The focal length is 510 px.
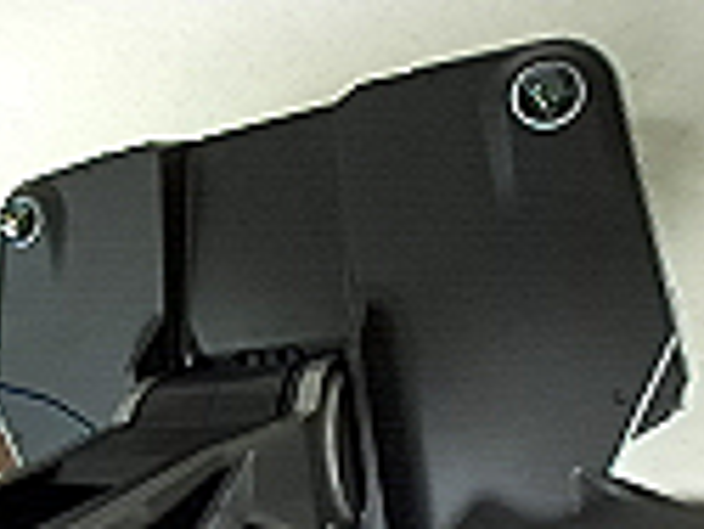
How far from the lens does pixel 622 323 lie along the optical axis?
0.38m

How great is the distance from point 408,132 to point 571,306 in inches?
7.58

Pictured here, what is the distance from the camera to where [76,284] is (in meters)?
0.52

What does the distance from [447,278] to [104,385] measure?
34.5 cm

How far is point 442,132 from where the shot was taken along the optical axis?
1.404 feet

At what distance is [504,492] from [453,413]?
66 mm

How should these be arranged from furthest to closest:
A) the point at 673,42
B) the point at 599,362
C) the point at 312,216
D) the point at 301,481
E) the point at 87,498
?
the point at 673,42
the point at 312,216
the point at 599,362
the point at 301,481
the point at 87,498

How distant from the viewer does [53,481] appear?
258 millimetres

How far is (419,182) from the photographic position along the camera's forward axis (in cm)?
42.7

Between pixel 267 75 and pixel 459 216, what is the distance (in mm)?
504

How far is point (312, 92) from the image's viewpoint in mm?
771

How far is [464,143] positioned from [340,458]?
264mm

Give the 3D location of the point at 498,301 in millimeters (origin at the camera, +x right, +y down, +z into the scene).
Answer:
(114, 28, 399)

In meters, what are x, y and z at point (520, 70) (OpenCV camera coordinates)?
(0.135, -0.156, 0.411)

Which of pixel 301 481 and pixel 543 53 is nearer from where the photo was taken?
pixel 301 481

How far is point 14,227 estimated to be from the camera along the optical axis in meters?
0.54

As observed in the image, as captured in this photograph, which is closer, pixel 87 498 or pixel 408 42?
pixel 87 498

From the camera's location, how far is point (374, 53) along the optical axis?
74.8 cm

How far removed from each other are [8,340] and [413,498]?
0.46 meters

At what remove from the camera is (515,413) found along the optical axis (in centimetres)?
38.6

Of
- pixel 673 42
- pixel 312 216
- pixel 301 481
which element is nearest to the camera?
pixel 301 481

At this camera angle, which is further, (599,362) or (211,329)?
(211,329)

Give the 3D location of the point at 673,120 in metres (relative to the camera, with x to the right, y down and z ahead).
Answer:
(0.387, -0.174, 0.623)
